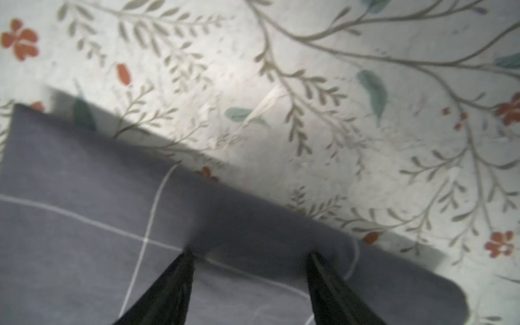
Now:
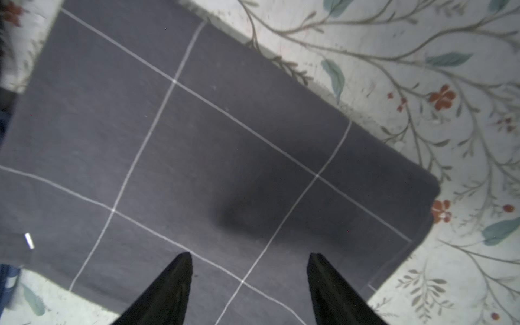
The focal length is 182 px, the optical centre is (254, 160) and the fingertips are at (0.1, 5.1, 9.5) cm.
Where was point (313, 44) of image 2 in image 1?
[346, 51]
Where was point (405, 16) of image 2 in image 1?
[470, 5]
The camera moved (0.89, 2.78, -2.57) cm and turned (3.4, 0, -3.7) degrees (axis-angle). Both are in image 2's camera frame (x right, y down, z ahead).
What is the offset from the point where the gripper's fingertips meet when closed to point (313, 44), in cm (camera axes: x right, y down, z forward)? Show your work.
In image 1: (346, 51)
Lens distortion: small
Without the rotation = (346, 51) rotated by (-3.4, 0, 3.7) degrees = (349, 71)
Disparity in x = 349 − 313 = 36 px
Pixels from centre = 349 − 254 = 95 px
Depth = (focal length × move right − pixels from centre × move ahead) ÷ disparity = (182 × 0.89 − 95 × (-2.57)) ÷ 36 = (161.98 − (-244.15)) ÷ 36 = 406.13 ÷ 36 = 11.3 cm
Right of the camera ≈ 3.7 cm
Down from the camera ≈ -6.7 cm
From the fingertips = (right, down, depth) − fingertips = (3.7, -6.7, 11.3) − (0.1, 5.1, 9.5) = (3.6, -11.8, 1.8) cm
Would closing now pinch that exact spot? no
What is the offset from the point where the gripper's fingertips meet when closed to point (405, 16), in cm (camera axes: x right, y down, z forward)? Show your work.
In image 1: (470, 5)
Lens distortion: small
Without the rotation = (470, 5) rotated by (-3.4, 0, 3.7) degrees = (469, 36)
Disparity in x = 469 − 405 = 64 px
Pixels from centre = 469 − 254 = 215 px
Depth = (focal length × move right − pixels from centre × move ahead) ÷ disparity = (182 × 0.89 − 215 × (-2.57)) ÷ 64 = (161.98 − (-552.55)) ÷ 64 = 714.53 ÷ 64 = 11.2 cm
Right of the camera ≈ 9.3 cm
Down from the camera ≈ -8.2 cm
From the fingertips = (right, down, depth) − fingertips = (9.3, -8.2, 11.2) − (0.1, 5.1, 9.5) = (9.2, -13.3, 1.7) cm
Would closing now pinch that exact spot? no
